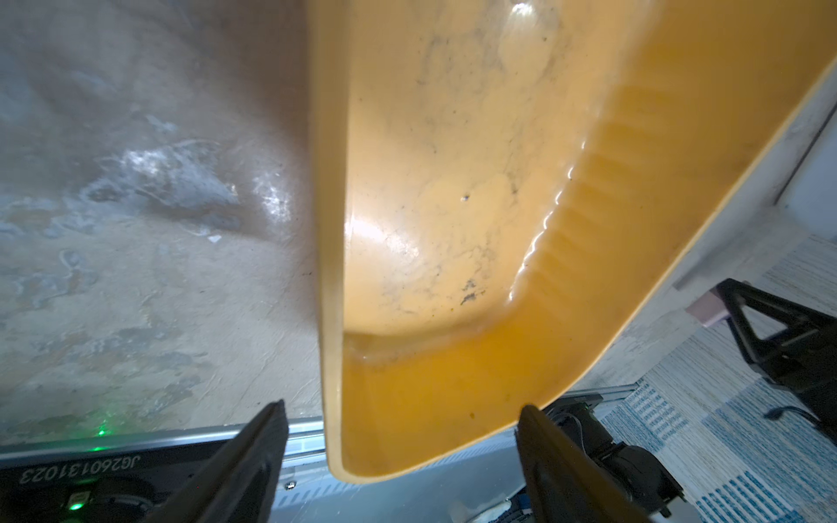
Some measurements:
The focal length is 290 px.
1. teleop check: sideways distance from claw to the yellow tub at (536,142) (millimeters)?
right by 63 mm
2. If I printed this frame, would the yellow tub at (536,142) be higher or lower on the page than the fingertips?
higher
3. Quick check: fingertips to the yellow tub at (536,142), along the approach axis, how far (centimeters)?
about 9.0 cm
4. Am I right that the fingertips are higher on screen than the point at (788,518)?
yes
